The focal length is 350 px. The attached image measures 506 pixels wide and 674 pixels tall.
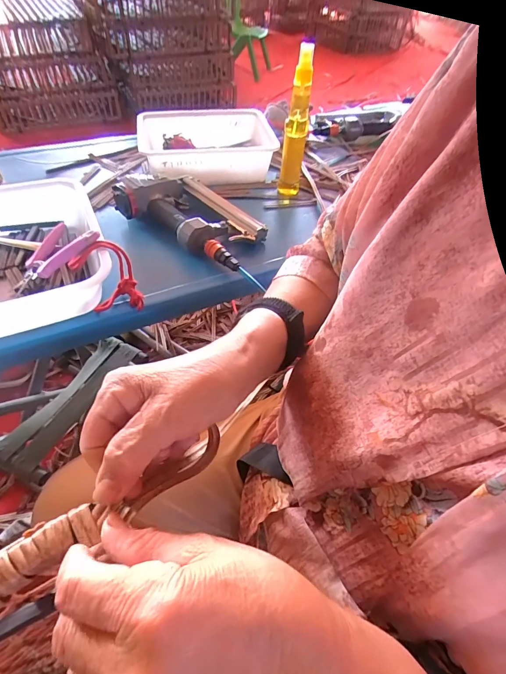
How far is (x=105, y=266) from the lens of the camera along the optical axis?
17.13 inches

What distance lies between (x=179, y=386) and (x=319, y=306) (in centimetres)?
15.6

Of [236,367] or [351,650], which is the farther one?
[236,367]

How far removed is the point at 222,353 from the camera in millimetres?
239

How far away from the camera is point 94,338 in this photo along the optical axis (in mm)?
487

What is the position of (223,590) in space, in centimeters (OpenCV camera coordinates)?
(-1.3, 11.0, 15.2)

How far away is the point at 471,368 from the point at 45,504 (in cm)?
42.3

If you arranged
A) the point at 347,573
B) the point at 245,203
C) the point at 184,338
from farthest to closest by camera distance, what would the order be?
1. the point at 184,338
2. the point at 245,203
3. the point at 347,573

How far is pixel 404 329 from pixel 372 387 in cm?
4.4

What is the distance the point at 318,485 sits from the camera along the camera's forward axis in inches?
10.42

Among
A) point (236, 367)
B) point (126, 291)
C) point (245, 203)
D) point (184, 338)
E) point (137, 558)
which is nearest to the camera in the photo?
point (137, 558)

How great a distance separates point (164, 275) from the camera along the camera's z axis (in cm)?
62.3

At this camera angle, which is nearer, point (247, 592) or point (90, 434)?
point (247, 592)

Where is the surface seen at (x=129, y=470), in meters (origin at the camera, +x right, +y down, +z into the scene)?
(-0.070, 0.075, 0.199)

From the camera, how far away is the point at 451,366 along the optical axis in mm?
180

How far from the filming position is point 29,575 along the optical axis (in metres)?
0.189

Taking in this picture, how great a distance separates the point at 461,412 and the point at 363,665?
0.411 feet

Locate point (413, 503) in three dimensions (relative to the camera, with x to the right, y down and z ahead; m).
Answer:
(0.100, 0.103, 0.218)

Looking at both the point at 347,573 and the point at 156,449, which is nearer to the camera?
the point at 156,449

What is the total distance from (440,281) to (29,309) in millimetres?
429

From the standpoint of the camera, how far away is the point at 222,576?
0.156m

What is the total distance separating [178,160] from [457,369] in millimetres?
661

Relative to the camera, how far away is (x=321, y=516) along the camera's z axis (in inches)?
11.22
